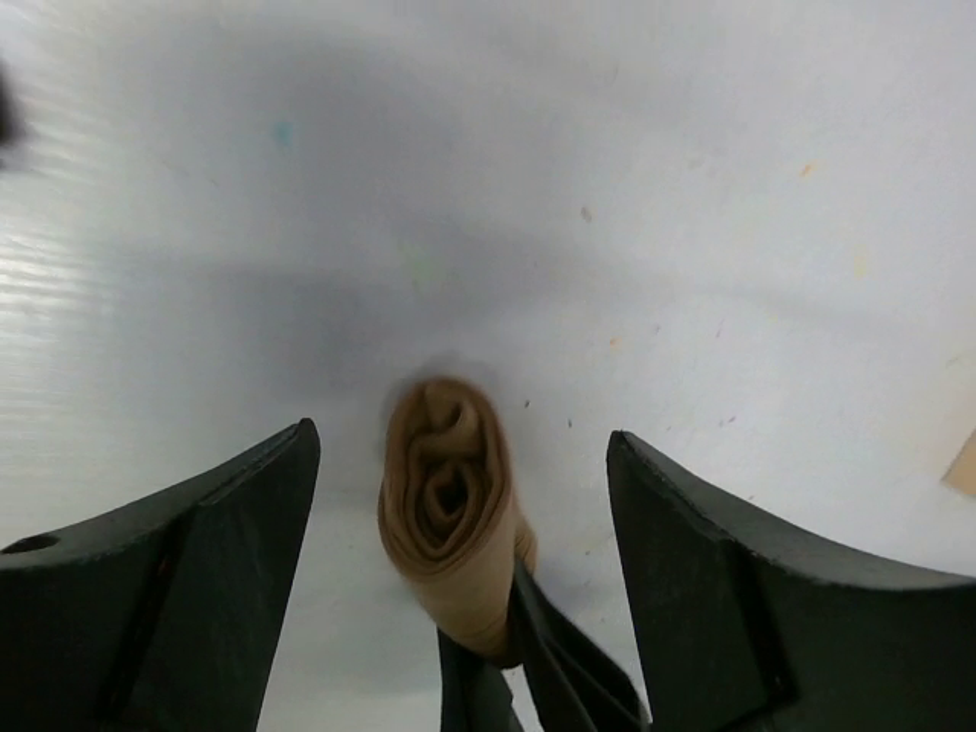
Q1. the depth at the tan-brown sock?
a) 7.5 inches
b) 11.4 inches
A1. a

